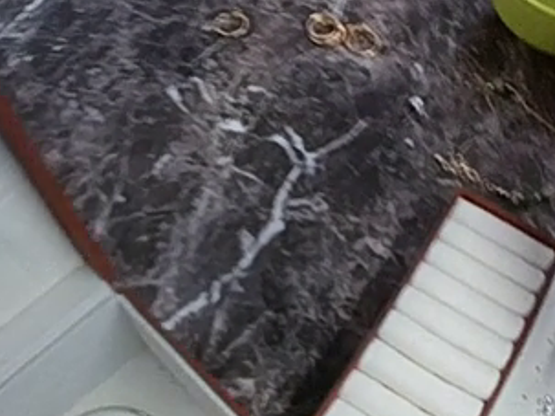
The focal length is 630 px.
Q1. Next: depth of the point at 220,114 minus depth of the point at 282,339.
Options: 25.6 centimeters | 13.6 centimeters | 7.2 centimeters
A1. 7.2 centimeters

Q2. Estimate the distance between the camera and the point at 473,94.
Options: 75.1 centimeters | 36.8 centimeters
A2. 36.8 centimeters

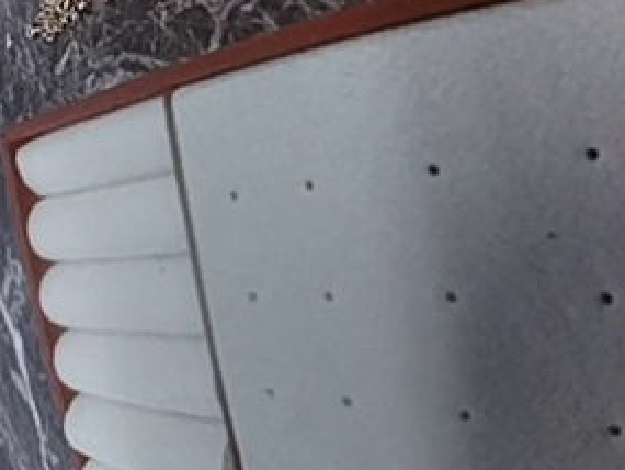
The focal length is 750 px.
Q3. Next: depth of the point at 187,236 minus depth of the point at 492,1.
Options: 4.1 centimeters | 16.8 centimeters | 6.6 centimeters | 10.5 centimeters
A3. 4.1 centimeters

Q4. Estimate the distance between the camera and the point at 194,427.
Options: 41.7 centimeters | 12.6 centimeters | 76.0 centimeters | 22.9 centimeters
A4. 12.6 centimeters

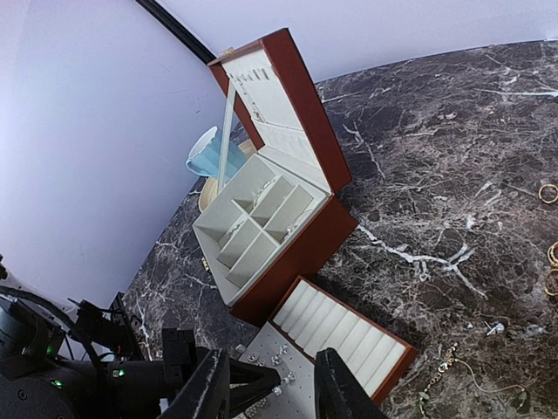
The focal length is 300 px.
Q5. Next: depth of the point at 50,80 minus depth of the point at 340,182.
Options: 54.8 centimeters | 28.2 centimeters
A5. 28.2 centimeters

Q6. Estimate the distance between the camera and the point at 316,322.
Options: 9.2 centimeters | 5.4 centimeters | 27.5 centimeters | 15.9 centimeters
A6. 27.5 centimeters

